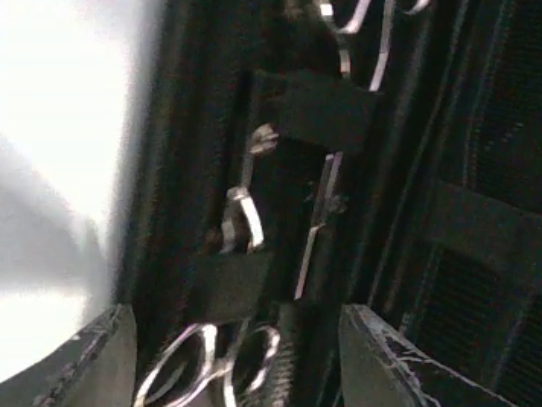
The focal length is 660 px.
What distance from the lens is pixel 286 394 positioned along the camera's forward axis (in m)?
0.216

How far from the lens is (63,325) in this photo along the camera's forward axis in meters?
0.149

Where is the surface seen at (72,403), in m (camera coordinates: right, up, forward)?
(-0.028, -0.028, 0.088)

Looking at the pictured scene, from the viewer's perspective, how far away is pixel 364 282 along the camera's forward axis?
220 mm

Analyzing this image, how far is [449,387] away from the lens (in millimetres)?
95

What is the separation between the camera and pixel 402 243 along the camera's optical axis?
0.220m

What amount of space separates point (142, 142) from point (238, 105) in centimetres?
2.4

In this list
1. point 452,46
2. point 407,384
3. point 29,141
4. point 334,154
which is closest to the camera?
point 407,384

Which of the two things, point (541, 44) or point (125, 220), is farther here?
point (541, 44)

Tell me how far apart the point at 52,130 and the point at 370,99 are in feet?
0.317

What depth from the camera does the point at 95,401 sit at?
3.98 inches

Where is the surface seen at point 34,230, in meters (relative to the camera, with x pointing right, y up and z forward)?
(-0.050, -0.006, 0.135)

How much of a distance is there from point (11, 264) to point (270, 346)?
0.090 m

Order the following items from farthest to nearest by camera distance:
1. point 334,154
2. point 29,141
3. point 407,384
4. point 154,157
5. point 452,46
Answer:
point 452,46 > point 334,154 > point 154,157 > point 29,141 > point 407,384

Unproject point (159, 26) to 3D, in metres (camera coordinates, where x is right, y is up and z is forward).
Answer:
(-0.025, 0.038, 0.144)

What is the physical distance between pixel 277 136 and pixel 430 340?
0.093 metres

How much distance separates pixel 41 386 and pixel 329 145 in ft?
0.375

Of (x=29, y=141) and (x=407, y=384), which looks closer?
(x=407, y=384)

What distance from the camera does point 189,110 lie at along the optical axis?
149 mm

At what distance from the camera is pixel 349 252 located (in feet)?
0.697

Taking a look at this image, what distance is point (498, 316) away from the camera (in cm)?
19.7

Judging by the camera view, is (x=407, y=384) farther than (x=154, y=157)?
No

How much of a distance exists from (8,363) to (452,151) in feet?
0.478
